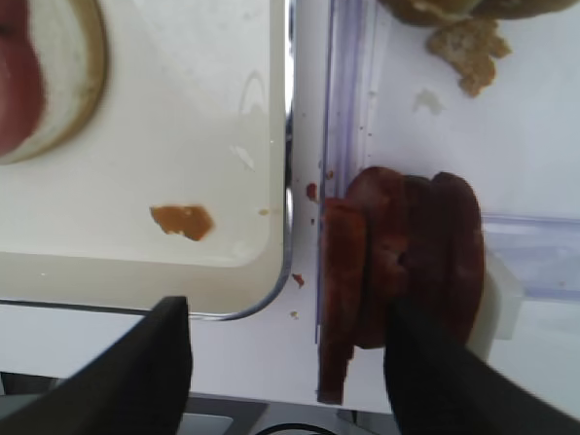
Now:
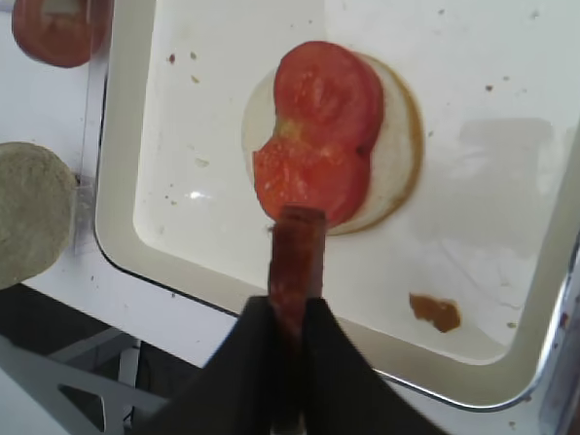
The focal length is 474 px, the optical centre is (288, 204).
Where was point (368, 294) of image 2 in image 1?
[103, 220]
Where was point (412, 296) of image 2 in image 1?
[153, 209]
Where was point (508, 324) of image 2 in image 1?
[260, 212]
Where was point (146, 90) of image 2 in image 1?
out of view
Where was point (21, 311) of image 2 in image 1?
out of view
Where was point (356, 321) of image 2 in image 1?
[101, 256]
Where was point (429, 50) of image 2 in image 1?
out of view
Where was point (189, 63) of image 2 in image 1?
out of view
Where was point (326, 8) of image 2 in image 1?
out of view
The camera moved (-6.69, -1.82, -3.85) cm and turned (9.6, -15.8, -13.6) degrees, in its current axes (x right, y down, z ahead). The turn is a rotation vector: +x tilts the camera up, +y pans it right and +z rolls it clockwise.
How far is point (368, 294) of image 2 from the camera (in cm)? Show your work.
Same point in image 1: (103, 220)
Lens distortion: small
Corrected for the turn = (103, 220) rotated by (-9.6, 15.8, 13.6) degrees = (232, 270)
Disparity in x = 232 - 368 = -136 px
Pixels from centre = 232 - 288 = -56 px
Depth = (focal length · move right - pixels from centre · move ahead) / disparity = (474 · (-6.69) - (-56) · (-3.85)) / (-136) = (-3171.06 - 215.6) / (-136) = -3386.66 / (-136) = 24.9 cm
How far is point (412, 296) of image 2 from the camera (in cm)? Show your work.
Same point in image 1: (153, 209)
Lens distortion: small
Corrected for the turn = (153, 209) rotated by (-9.6, 15.8, 13.6) degrees = (279, 271)
Disparity in x = 279 - 412 = -133 px
Pixels from centre = 279 - 288 = -9 px
Depth = (focal length · move right - pixels from centre · move ahead) / disparity = (474 · (-6.69) - (-9) · (-3.85)) / (-133) = (-3171.06 - 34.65) / (-133) = -3205.71 / (-133) = 24.1 cm
